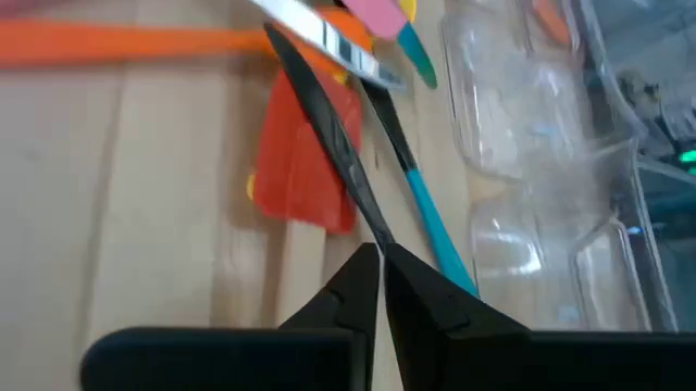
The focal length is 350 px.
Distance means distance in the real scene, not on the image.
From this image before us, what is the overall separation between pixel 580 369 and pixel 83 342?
158mm

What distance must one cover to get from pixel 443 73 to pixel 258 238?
0.20 metres

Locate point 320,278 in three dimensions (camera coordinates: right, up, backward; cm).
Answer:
(-1.4, -4.2, -18.2)

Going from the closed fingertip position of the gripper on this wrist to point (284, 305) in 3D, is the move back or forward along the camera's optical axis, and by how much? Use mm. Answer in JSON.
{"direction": "forward", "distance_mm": 62}

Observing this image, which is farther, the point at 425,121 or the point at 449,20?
the point at 449,20

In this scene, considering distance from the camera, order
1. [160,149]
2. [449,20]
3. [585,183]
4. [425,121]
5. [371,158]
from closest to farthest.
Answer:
[160,149] < [371,158] < [425,121] < [449,20] < [585,183]

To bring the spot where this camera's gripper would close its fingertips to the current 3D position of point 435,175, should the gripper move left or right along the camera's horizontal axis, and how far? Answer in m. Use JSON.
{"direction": "right", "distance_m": 0.050}

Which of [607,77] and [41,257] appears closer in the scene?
[41,257]

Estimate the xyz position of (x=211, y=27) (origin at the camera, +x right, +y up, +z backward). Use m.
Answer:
(-0.073, 0.090, -0.187)

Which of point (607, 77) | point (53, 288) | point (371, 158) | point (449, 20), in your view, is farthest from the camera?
point (607, 77)

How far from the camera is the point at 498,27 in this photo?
34.3 centimetres

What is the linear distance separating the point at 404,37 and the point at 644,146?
31.6 centimetres

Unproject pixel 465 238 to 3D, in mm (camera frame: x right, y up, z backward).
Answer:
(82, -29, -248)

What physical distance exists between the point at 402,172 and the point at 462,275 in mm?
77

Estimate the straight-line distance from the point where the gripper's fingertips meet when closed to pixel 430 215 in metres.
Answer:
0.12

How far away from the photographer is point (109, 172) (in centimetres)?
14.7

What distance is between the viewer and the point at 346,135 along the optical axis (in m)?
0.19

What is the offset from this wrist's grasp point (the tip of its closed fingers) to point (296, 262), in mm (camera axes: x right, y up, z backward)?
(-36, -14, -67)

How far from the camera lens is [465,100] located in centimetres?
28.7

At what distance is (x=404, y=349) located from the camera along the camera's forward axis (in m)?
0.08

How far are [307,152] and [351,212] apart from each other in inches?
1.64

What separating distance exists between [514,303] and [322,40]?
0.22m

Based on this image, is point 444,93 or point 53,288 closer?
point 53,288

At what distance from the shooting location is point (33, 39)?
0.463ft

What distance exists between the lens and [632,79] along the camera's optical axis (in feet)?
1.28

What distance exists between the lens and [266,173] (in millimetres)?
163

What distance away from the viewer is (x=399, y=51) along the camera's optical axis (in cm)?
25.8
